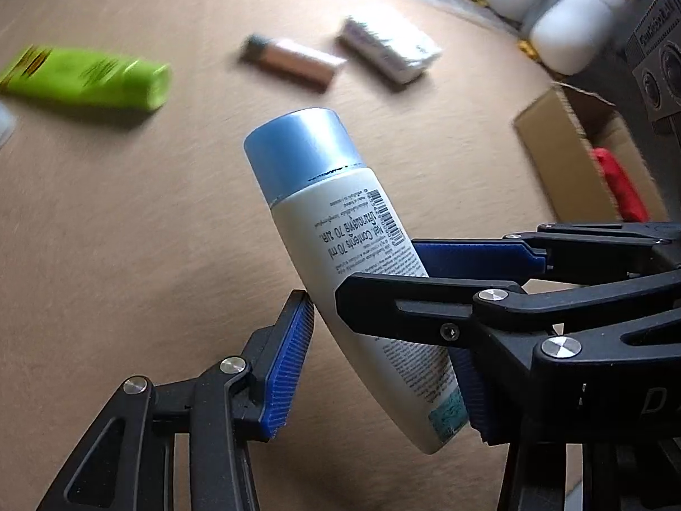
Operator: Sweeping the gripper from the image's left edge toward its right edge, which object does it meet first, the blue cap seen at (293,151) or the green tube? Format: JSON
Robot: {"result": "the green tube"}
Operator: If a push sent the blue cap seen at (293,151) sliding away from the green tube, which direction would it head from the camera's viewpoint, right or left? Format: JSON
Robot: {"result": "right"}
Operator: Suppose the picture is drawn on a screen starting at its top row. Which shows up first, the blue cap seen at (293,151) or the green tube? Format: JSON
Robot: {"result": "the green tube"}
